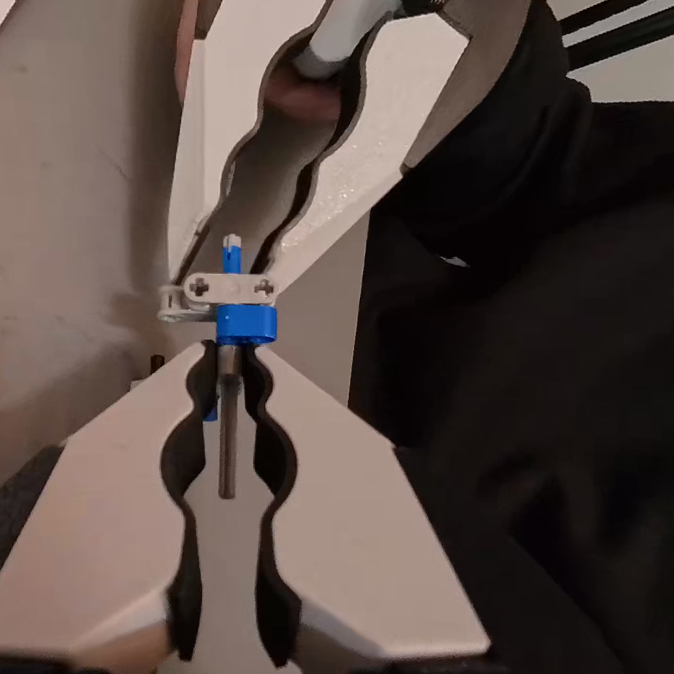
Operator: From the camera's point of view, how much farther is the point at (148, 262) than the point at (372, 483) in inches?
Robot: 3.9
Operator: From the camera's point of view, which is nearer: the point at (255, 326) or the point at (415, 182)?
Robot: point at (255, 326)
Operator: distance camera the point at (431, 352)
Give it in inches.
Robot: 13.6
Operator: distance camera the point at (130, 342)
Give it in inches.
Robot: 7.0
